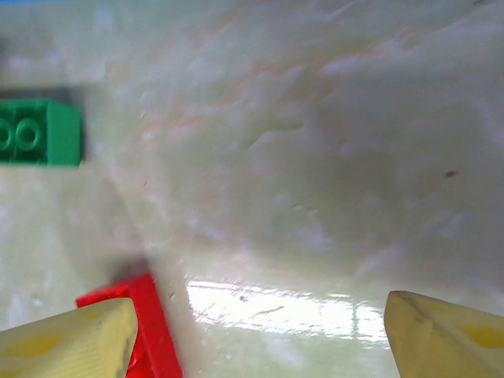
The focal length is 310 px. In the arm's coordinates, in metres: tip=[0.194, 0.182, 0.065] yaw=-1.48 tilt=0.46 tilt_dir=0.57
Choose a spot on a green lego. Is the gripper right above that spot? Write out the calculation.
Green lego: at (41, 133)
Spot straight below the gripper: (285, 262)
Error right in the image: about -0.115 m
Error up in the image: about 0.065 m
Image right, in the arm's axes = (cos(yaw), sin(yaw)) = (cos(-1.48), sin(-1.48)) = (0.091, -0.996)
Image up, in the arm's axes = (-sin(yaw), cos(yaw)) = (0.996, 0.091)
Move = error right * image right + error up * image up = -0.115 * (0.091, -0.996) + 0.065 * (0.996, 0.091) = (0.054, 0.120) m
Target = tip + move = (0.194, 0.182) + (0.054, 0.120) = (0.248, 0.302) m
Length of the move = sqrt(0.054^2 + 0.120^2) = 0.132 m
Lined up (within 0.02 m)? 0.132 >= 0.02, so no
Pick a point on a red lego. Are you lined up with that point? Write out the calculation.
Red lego: at (153, 360)
Spot straight below the gripper: (285, 262)
Error right in the image: about -0.060 m
Error up in the image: about -0.043 m
Image right, in the arm's axes = (cos(yaw), sin(yaw)) = (cos(-1.48), sin(-1.48)) = (0.091, -0.996)
Image up, in the arm's axes = (-sin(yaw), cos(yaw)) = (0.996, 0.091)
Move = error right * image right + error up * image up = -0.060 * (0.091, -0.996) + (-0.043) * (0.996, 0.091) = (-0.048, 0.056) m
Target = tip + move = (0.194, 0.182) + (-0.048, 0.056) = (0.146, 0.238) m
Length of the move = sqrt((-0.048)^2 + 0.056^2) = 0.074 m
Lined up (within 0.02 m)? 0.074 >= 0.02, so no
